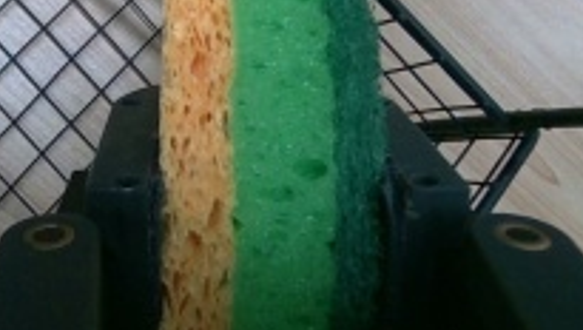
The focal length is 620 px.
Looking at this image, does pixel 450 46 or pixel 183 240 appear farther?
pixel 450 46

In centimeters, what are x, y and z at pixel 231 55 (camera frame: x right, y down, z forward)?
(-0.8, -1.4, 7.6)

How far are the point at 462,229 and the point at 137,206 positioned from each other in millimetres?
39

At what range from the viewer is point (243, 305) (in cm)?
7.5

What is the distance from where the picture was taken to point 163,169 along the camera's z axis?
0.077 m

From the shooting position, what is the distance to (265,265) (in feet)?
0.245

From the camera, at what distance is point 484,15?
230 mm

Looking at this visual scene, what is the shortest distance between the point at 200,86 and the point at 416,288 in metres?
0.036

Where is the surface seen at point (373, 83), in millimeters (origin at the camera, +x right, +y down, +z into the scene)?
(10, -11, 82)

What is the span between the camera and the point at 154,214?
76 millimetres

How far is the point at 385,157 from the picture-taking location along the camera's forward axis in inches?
3.25

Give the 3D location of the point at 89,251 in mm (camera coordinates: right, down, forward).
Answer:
(-22, 10, 67)

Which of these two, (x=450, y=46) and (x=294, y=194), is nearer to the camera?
(x=294, y=194)

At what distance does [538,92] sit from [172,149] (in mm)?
192

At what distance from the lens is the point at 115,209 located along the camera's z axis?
0.238 feet

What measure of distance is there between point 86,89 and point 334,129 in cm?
11.9

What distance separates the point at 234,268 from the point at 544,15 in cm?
20.4

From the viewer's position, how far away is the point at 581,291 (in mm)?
68

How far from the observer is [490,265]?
72mm

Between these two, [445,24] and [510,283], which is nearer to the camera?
[510,283]
